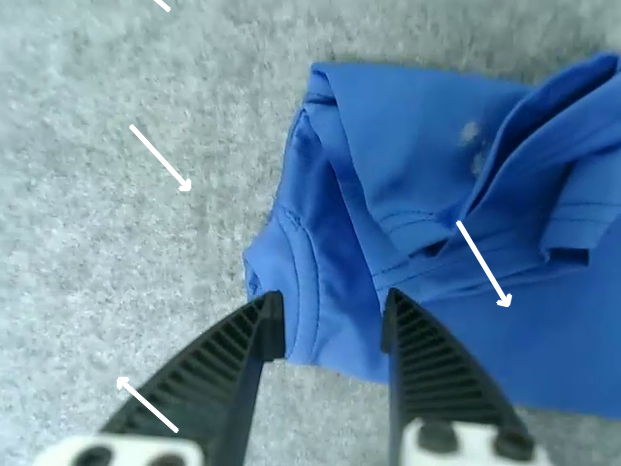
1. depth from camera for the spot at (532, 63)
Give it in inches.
7.1 inches
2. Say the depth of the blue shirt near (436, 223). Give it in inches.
6.7 inches
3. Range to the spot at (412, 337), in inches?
4.3 inches
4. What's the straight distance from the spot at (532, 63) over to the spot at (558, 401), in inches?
5.6 inches
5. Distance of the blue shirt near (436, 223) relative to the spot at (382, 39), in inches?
3.1 inches
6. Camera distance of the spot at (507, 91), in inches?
6.6 inches
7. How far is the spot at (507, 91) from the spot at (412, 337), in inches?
4.4 inches
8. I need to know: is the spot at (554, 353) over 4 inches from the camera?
yep
